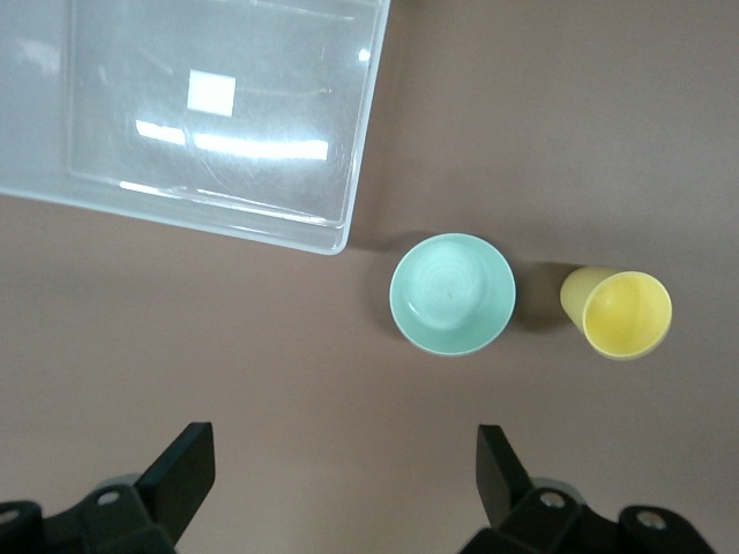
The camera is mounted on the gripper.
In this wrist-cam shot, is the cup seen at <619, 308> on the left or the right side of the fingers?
Right.

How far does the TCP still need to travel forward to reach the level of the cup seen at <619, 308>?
11.2 inches.

